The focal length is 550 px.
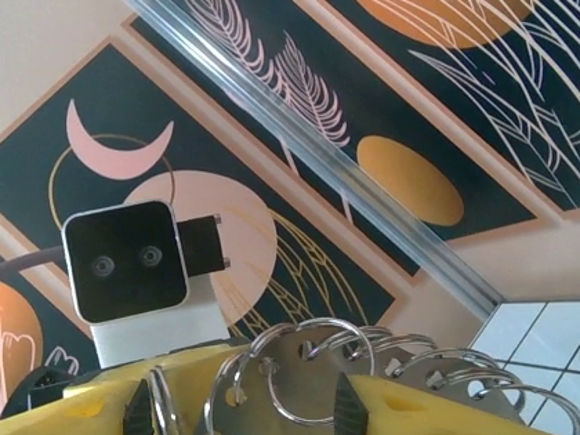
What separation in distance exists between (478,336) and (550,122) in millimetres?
390

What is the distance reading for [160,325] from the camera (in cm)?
20.5

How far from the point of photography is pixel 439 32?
53.6 centimetres

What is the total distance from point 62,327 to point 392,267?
0.509m

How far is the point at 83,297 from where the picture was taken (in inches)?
7.68

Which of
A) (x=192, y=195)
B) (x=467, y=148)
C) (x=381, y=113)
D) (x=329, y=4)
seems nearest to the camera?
(x=329, y=4)

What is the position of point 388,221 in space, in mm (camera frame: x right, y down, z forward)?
(152, 6, 875)

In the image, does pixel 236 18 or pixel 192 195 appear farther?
pixel 192 195

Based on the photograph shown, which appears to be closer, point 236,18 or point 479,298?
point 236,18

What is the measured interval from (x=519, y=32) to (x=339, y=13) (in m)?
0.203

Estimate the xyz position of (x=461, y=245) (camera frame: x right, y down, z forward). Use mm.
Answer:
(253, 41, 843)

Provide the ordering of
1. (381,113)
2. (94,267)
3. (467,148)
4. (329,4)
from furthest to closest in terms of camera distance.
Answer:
(381,113) > (467,148) > (329,4) > (94,267)

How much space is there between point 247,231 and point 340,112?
227 millimetres

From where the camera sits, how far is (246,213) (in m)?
0.848

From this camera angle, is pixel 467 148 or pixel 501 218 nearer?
pixel 467 148

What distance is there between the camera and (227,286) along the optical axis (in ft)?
2.696

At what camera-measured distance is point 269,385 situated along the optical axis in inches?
4.74

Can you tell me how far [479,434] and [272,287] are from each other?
2.528 ft

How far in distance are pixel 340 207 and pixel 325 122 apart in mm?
143

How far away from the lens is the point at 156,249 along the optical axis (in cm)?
20.3

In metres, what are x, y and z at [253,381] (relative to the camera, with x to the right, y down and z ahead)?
(-0.008, 0.037, 0.122)

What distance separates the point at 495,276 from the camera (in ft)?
2.781

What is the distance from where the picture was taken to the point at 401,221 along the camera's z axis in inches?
34.50
